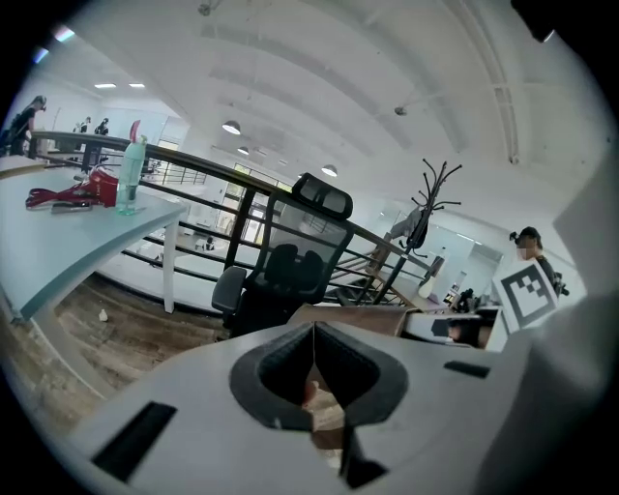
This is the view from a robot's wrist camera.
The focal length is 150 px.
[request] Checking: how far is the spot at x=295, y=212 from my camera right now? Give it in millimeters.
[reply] I'd estimate 740 millimeters.
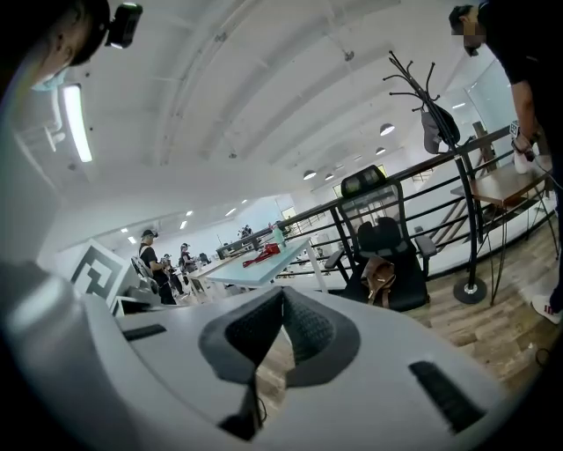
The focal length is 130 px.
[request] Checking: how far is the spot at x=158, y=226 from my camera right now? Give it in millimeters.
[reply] I'd estimate 4744 millimeters.
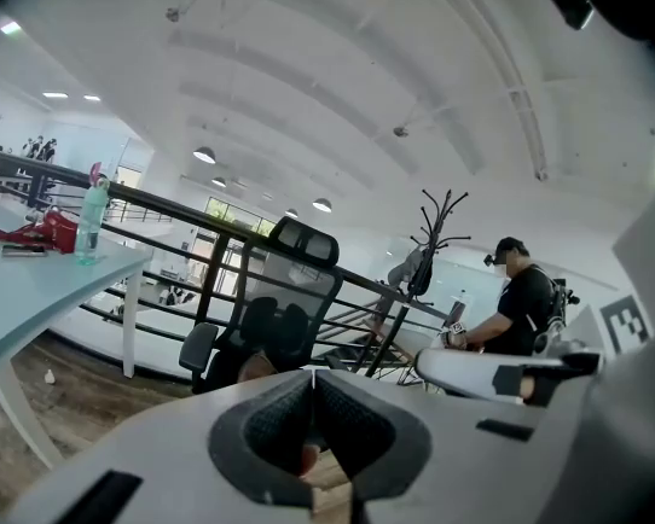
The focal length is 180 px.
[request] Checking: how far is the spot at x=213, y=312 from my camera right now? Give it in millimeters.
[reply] I'd estimate 955 millimeters.
